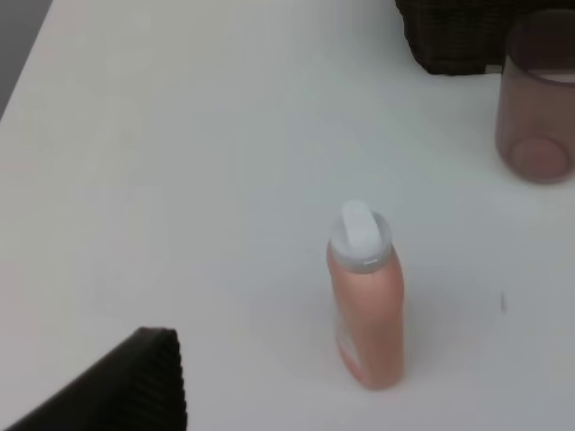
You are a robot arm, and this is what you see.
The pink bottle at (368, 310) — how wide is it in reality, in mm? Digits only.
35
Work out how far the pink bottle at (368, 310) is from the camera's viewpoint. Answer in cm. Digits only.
32.1
